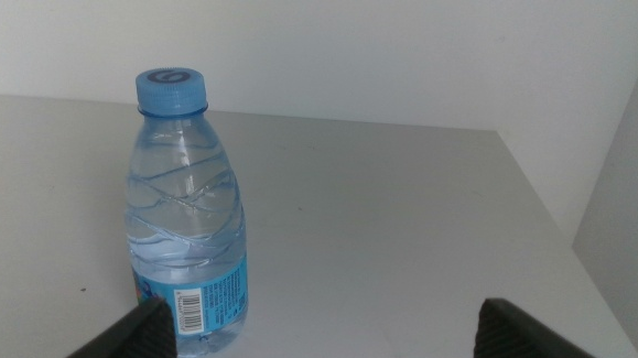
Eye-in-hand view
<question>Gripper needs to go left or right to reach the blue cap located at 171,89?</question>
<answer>Left.</answer>
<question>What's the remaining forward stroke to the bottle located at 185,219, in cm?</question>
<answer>12.6 centimeters.</answer>
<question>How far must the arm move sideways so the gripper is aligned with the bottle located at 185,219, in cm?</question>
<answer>6.3 centimeters left.</answer>
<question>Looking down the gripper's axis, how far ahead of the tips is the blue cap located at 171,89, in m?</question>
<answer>0.118 meters.</answer>
